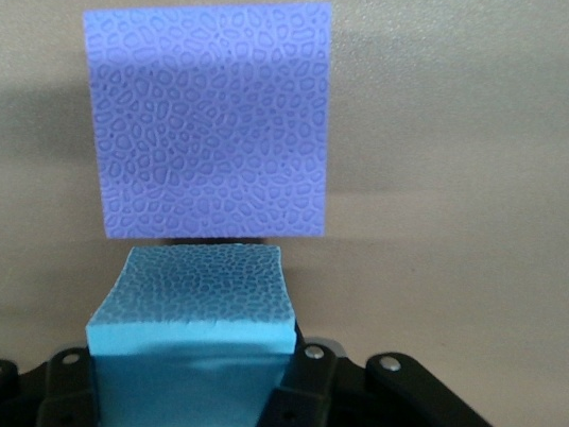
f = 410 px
(1) How wide is the purple block at column 209, row 94, so I know how far to open the claw?
Solution: 5.9 cm
(2) Looking at this photo, what's the depth of the purple block at column 209, row 94?
Solution: 10.3 cm
(3) Checking: how far is the blue block at column 192, row 331 from my camera right now?
Solution: 11.6 cm
